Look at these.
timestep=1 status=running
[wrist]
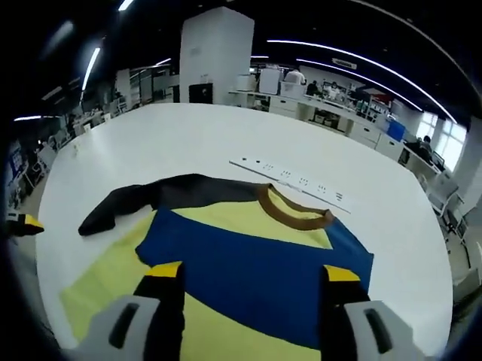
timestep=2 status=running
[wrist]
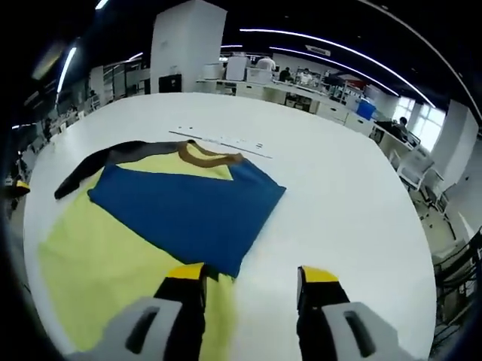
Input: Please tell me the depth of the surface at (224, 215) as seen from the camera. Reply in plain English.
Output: About 7.5 inches from the camera.
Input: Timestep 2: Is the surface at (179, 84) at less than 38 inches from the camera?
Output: no
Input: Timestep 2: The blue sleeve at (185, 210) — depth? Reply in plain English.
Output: It's 7.4 inches away.
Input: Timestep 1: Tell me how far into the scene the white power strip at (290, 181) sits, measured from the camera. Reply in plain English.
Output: Approximately 12.8 inches.
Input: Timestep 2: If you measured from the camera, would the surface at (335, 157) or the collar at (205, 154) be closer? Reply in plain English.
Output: The collar at (205, 154) is closer to the camera.
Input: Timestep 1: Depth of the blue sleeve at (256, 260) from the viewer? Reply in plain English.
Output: Close to 7.2 inches.
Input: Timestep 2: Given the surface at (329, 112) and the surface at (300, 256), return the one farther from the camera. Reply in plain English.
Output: the surface at (329, 112)
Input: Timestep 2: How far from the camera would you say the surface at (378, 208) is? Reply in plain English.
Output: It's roughly 9.7 inches from the lens.
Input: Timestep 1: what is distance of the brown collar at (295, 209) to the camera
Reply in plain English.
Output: It's about 10.1 inches away.
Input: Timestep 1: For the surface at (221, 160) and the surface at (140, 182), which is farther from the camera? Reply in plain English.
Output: The more distant is the surface at (221, 160).
